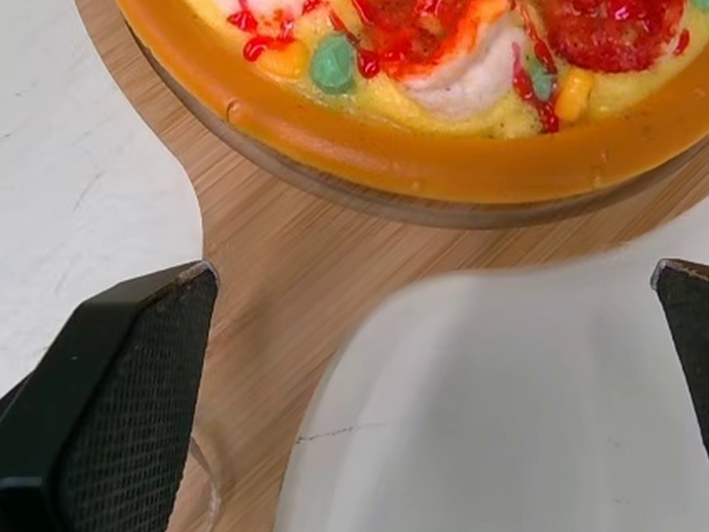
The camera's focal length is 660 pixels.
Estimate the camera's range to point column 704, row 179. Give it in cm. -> About 15.0cm from the camera.
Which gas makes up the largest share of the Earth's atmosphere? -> Nitrogen makes up the largest share of the Earth's atmosphere.
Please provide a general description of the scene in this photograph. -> A toy-like pizza with a raised orange-brown rim and colourful toppings lies at the top of the view, resting on a wooden item. A smooth white object occupies the lower right, and a pale surface is visible on the left. Black gripper fingers with textured inner faces extend into the frame from both sides.
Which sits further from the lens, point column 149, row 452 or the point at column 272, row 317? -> Probably the point at column 272, row 317.
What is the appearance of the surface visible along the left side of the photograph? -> It is a pale, whitish surface with faint grey marks.
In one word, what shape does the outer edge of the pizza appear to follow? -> Round
